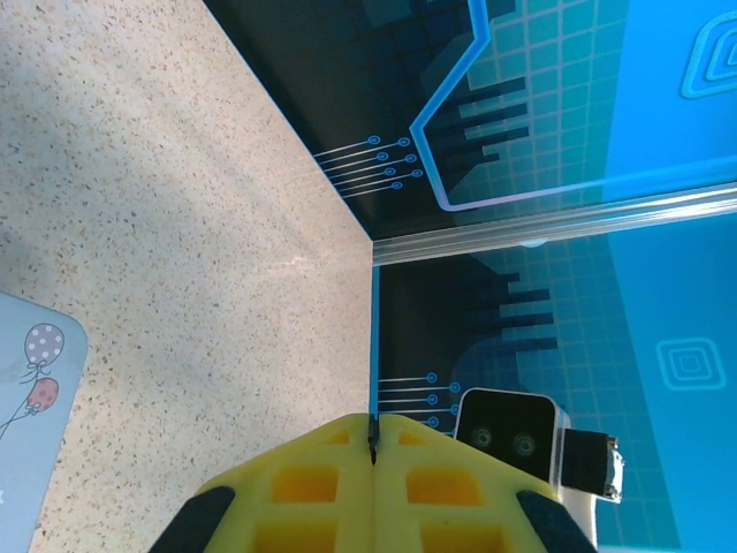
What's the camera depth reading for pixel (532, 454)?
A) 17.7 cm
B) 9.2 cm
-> A) 17.7 cm
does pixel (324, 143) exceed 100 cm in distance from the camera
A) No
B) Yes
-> A) No
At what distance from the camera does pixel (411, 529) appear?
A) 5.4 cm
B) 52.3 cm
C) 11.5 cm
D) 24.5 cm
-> A) 5.4 cm
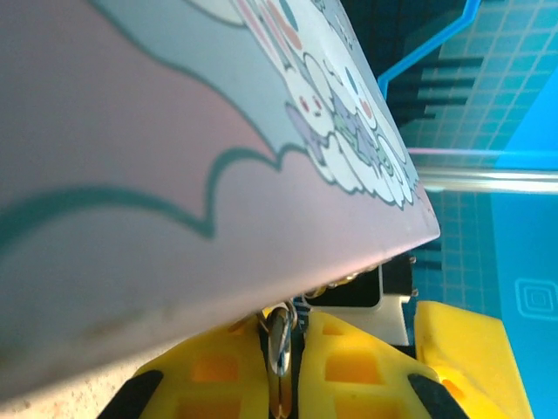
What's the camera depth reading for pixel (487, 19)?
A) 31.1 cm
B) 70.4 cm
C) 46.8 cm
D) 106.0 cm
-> C) 46.8 cm
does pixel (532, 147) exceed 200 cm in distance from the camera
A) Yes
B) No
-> B) No
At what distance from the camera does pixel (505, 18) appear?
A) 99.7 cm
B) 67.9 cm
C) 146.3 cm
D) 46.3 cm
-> D) 46.3 cm
